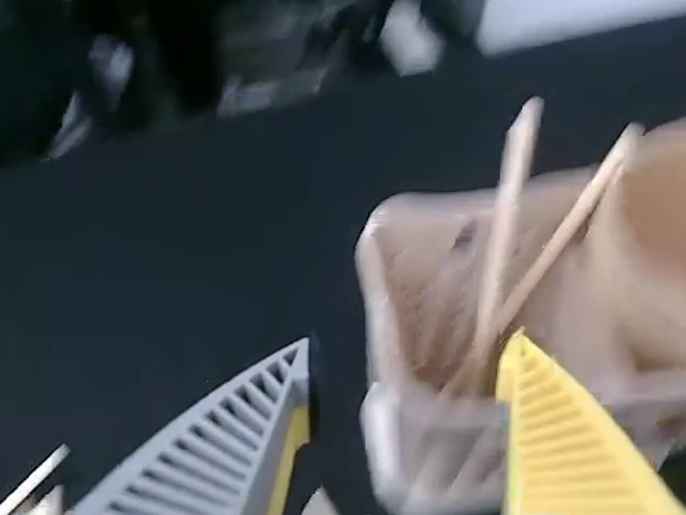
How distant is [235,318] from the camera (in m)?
0.370

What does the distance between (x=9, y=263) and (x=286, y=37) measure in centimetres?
144.4

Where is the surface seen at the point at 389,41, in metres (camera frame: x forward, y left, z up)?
(1.527, -0.113, 0.523)

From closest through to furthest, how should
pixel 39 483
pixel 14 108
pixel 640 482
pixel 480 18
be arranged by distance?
pixel 640 482 → pixel 39 483 → pixel 14 108 → pixel 480 18

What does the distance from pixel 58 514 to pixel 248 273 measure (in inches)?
6.21

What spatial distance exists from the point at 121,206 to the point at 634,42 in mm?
422

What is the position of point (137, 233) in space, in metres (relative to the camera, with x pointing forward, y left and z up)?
(0.404, 0.129, 0.016)

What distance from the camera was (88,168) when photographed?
43.3 cm

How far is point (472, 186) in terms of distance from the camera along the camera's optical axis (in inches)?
16.89

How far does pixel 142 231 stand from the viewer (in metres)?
0.404

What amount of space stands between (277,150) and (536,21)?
2.904 ft

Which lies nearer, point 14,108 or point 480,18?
point 14,108

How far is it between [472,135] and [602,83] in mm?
122

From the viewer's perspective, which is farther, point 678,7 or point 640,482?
point 678,7

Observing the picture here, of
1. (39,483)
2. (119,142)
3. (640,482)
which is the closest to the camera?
(640,482)

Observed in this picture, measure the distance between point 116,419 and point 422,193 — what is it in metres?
0.231

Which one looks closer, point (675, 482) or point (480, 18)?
point (675, 482)

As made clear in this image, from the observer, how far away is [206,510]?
0.272 ft

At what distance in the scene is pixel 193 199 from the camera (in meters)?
0.419

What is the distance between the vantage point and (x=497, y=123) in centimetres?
46.3

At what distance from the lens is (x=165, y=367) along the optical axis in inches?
13.90

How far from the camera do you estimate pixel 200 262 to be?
1.285 ft

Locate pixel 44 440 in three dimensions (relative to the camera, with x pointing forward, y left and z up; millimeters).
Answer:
(331, 153, -93)
